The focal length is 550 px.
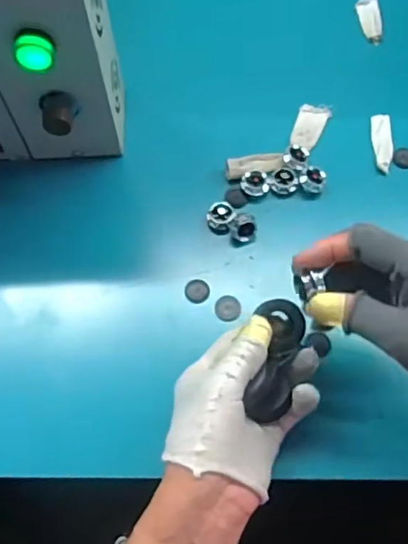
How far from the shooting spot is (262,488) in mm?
350

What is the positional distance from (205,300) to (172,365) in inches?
2.41

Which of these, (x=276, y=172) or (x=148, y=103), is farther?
(x=148, y=103)

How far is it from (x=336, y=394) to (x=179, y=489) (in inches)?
6.08

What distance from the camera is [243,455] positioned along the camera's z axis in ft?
1.156

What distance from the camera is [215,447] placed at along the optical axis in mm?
338

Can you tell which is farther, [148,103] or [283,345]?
[148,103]

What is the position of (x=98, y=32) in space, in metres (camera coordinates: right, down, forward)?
(-0.081, -0.183, 0.430)

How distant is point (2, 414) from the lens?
455 millimetres

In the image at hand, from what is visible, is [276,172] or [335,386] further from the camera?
[276,172]

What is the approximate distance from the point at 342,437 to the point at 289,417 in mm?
59

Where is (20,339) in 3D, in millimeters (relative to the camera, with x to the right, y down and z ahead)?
(-154, 57, 471)

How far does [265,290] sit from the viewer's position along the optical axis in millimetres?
480

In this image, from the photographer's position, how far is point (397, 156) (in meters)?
0.528

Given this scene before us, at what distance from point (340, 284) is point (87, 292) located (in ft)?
0.713

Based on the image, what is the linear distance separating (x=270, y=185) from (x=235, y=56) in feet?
1.013

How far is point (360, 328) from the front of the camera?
0.348 m

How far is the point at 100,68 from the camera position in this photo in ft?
1.431

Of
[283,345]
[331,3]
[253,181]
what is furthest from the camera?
[331,3]

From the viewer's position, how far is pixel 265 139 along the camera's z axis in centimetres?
74.2

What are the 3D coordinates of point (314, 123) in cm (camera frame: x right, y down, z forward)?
(10.8, -14.4, 53.8)

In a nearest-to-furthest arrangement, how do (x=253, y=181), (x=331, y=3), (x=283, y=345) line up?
(x=283, y=345) < (x=253, y=181) < (x=331, y=3)

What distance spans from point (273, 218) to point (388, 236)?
0.177 metres
